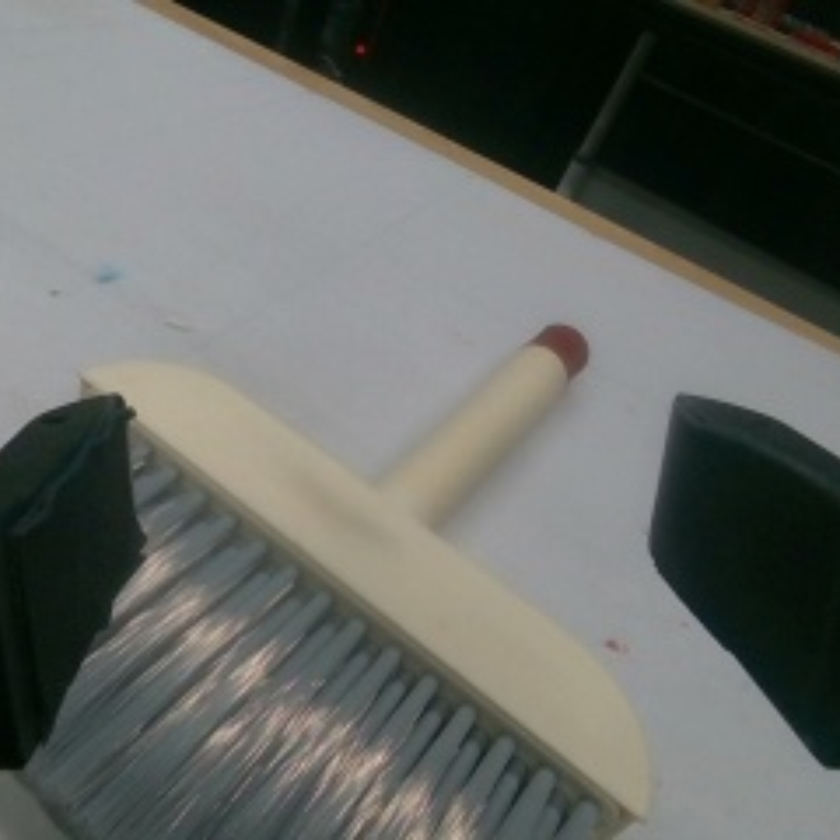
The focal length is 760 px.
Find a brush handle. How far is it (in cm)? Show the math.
Location: (442, 470)
Edges: (469, 401), (514, 445)
Size in the image = sqrt((514 - 469)^2 + (445 - 401)^2) = 63 px
Physical size ≈ 2.1 cm
Distance = focal length * physical size / size in the image = 760 * 2.1 / 63 = 25.3 cm
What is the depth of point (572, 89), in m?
1.58
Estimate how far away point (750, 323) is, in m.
0.41
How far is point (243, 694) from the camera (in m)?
0.16
